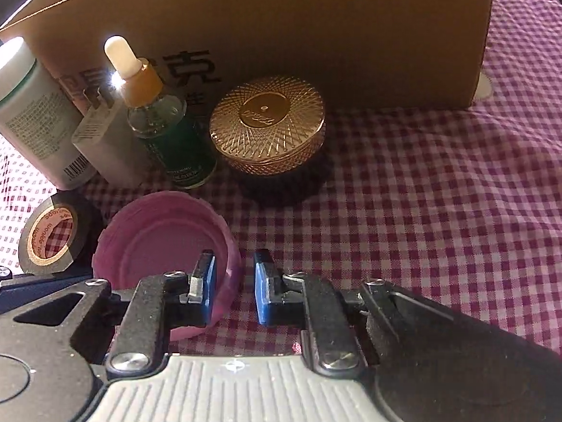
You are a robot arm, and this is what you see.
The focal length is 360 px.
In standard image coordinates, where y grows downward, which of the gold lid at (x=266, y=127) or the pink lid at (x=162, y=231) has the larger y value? the pink lid
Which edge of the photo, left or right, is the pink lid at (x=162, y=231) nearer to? left
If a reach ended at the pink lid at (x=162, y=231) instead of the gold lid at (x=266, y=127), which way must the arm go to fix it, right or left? right
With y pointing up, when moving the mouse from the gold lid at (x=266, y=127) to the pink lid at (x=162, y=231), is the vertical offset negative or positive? negative
